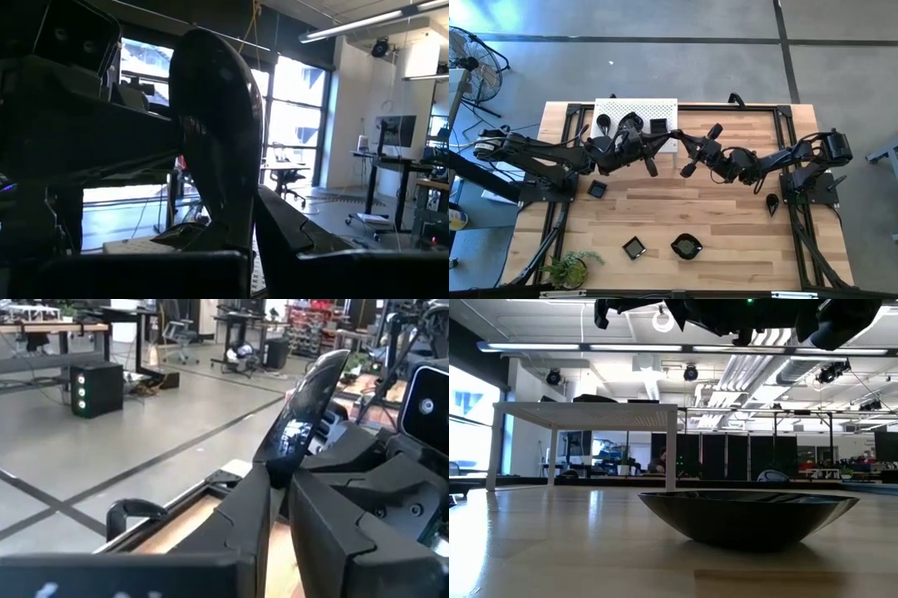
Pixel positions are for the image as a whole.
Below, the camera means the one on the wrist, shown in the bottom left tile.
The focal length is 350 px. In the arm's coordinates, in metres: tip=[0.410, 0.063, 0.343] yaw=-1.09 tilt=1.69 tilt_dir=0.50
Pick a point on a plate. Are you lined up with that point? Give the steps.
Plate: pixel (305, 404)
Going straight down, the gripper lands at: (282, 485)
Gap right in the image ≈ 0.002 m
Gap up in the image ≈ 0.001 m
Image right, in the arm's axes = (cos(yaw), sin(yaw)) = (cos(-1.09), sin(-1.09)) = (0.462, -0.887)
Image up, in the arm's axes = (-sin(yaw), cos(yaw)) = (0.887, 0.462)
Move = gap right * image right + gap up * image up = 0.002 * (0.462, -0.887) + 0.001 * (0.887, 0.462) = (0.002, -0.001) m
Goal = tip + move = (0.410, 0.063) + (0.002, -0.001) = (0.412, 0.062) m
Distance to move = sqrt(0.002^2 + (-0.001)^2) = 0.002 m
Lined up (within 0.02 m)? 0.002 < 0.02, so yes
